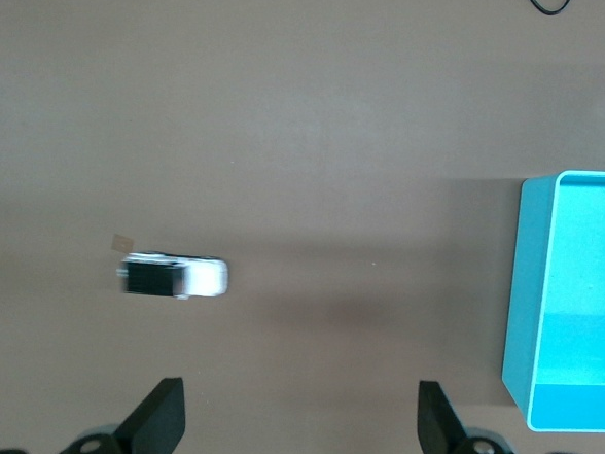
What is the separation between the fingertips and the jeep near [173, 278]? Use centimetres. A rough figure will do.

36 centimetres

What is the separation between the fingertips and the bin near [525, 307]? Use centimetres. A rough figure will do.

44 centimetres

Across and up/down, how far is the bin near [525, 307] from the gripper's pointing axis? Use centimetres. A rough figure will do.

right by 27 centimetres, then down by 6 centimetres

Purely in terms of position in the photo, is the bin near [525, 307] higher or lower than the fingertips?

higher

